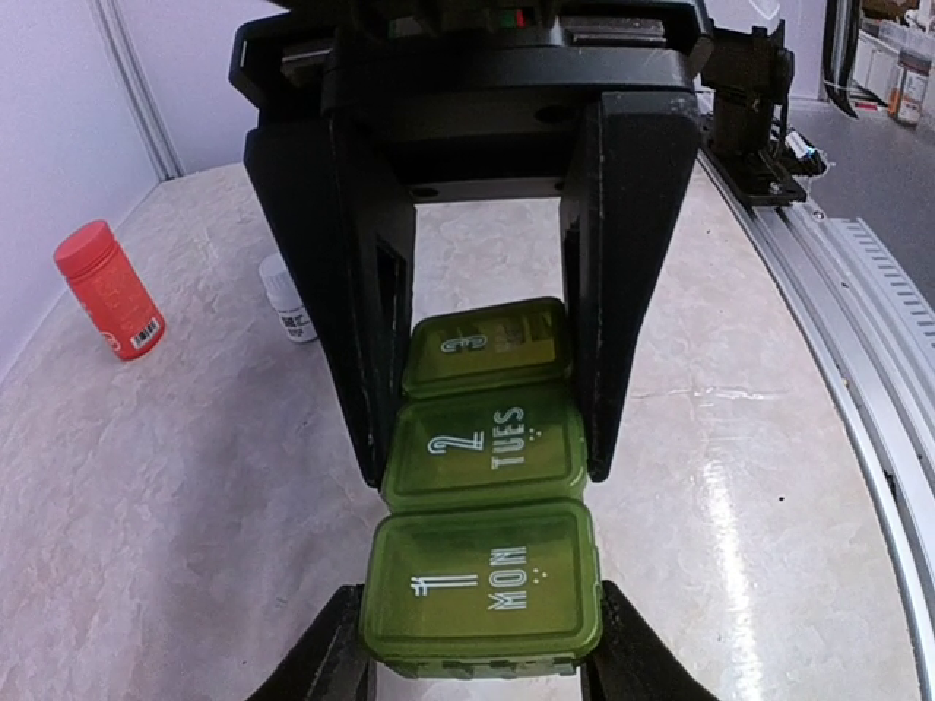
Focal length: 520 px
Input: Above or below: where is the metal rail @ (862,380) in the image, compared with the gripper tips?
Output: In the image, the metal rail @ (862,380) is above the gripper tips.
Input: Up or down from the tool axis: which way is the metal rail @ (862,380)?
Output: The gripper should go down.
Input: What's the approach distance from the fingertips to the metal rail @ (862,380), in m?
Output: Something like 0.154 meters.
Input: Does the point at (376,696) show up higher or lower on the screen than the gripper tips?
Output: The point at (376,696) is lower in the picture.
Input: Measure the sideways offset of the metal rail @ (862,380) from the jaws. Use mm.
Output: About 239 millimeters right, I think.
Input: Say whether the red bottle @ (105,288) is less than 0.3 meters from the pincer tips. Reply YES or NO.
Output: NO
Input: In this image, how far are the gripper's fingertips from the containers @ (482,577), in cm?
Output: I estimate 2.1 centimeters.
